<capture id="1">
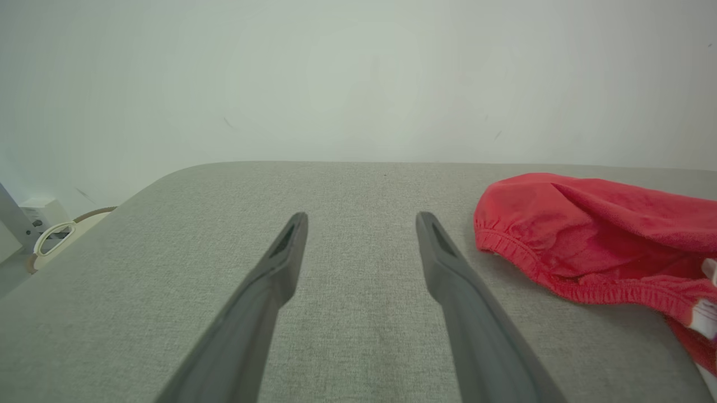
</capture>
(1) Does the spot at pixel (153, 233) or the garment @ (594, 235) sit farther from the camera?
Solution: the spot at pixel (153, 233)
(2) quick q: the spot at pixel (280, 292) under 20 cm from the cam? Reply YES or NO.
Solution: YES
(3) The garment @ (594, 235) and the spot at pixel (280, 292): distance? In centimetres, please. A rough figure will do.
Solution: about 24 cm
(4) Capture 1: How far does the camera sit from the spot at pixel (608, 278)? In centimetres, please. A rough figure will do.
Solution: about 20 cm
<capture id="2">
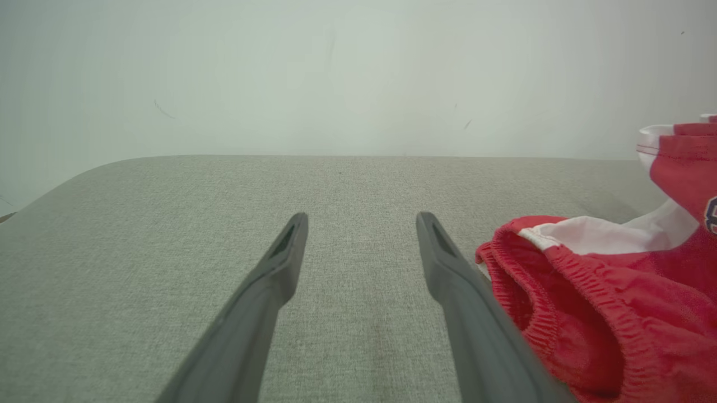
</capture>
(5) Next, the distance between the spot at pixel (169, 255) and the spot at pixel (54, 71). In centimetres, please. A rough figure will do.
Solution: about 48 cm
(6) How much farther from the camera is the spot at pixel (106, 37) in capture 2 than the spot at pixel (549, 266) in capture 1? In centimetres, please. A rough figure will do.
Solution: 20 cm
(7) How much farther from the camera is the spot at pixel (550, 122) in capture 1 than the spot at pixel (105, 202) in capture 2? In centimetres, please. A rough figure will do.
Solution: 26 cm
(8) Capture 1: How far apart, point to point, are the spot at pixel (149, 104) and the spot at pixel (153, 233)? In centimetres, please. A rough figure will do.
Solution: about 40 cm
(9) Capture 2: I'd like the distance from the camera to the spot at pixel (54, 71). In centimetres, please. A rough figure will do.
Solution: about 42 cm
